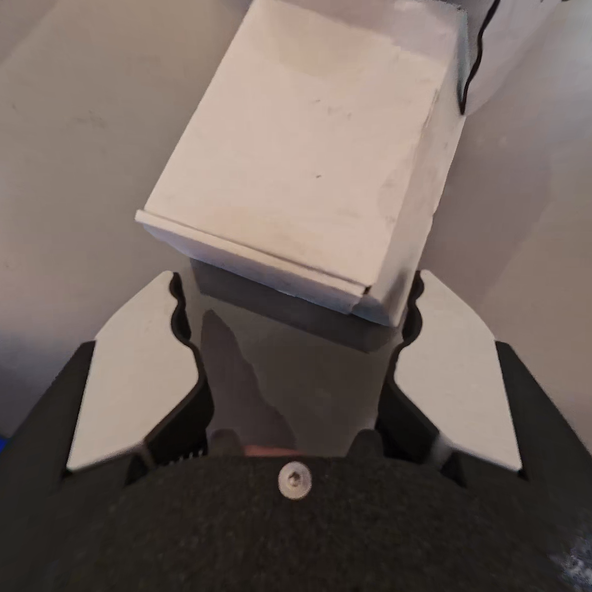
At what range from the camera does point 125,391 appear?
0.070m

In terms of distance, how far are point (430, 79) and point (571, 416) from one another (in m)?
0.178

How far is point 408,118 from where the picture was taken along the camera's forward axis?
0.392ft

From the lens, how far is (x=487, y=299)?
0.155m

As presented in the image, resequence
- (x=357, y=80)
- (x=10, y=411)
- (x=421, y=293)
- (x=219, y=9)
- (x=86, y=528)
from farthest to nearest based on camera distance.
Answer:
(x=219, y=9) → (x=10, y=411) → (x=357, y=80) → (x=421, y=293) → (x=86, y=528)

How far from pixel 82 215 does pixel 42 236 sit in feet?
0.095

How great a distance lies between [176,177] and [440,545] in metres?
0.143

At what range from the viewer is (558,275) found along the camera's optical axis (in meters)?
0.154

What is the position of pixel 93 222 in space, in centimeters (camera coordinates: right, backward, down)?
(-13.3, -18.3, -4.9)

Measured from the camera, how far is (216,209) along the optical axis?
0.119 metres

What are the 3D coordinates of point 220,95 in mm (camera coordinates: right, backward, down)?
(-36, -130, -96)

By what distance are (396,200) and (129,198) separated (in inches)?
6.69

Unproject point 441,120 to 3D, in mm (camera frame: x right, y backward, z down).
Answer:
(71, -132, -86)

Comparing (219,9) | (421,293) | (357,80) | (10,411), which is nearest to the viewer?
(421,293)

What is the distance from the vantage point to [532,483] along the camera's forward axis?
53 mm

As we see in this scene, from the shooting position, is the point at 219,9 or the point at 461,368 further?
the point at 219,9

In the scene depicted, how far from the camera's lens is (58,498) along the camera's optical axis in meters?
0.052

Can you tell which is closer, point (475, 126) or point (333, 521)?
point (333, 521)

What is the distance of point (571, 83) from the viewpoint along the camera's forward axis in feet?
0.573

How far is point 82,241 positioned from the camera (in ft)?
0.594

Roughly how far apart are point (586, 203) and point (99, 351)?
0.250 metres

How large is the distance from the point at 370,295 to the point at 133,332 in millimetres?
84

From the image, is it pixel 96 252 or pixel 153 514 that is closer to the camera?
pixel 153 514
